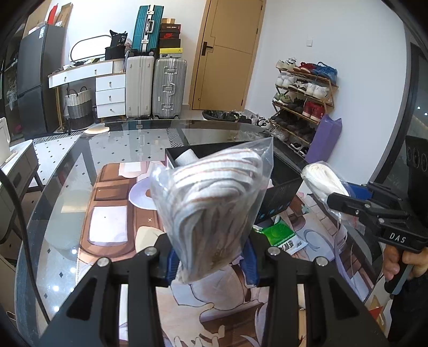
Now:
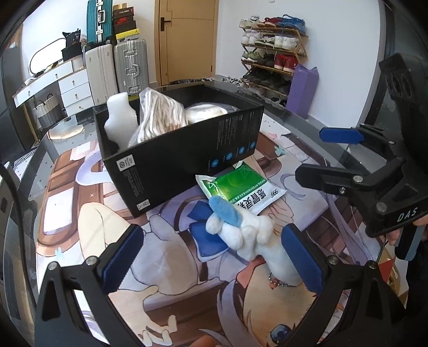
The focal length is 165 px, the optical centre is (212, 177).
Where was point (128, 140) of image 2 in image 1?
hidden
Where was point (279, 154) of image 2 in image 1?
[304, 212]
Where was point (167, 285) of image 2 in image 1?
[221, 303]
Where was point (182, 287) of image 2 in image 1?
[232, 305]
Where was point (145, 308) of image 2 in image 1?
[201, 319]
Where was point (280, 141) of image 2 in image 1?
[306, 200]
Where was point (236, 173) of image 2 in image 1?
[276, 227]
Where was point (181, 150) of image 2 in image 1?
hidden
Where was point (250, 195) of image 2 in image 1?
[283, 244]
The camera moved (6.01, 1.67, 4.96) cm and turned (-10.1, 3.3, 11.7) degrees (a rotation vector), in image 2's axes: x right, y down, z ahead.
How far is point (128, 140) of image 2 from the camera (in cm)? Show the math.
Same point in image 1: hidden, so can't triangulate
Depth ≈ 16.5 cm
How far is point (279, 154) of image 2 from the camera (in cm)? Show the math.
Same point in image 1: (304, 212)
Lens distortion: too large to triangulate
Depth ≈ 23.3 cm
